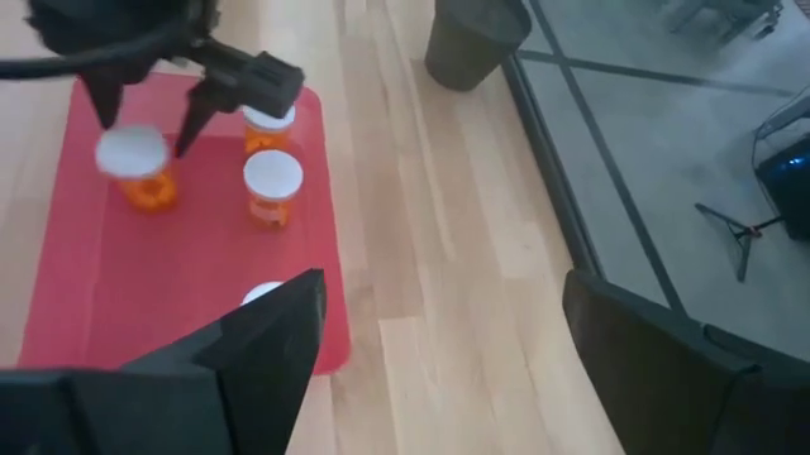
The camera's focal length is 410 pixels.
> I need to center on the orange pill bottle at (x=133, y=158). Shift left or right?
left
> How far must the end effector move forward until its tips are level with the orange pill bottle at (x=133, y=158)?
approximately 7.7 inches
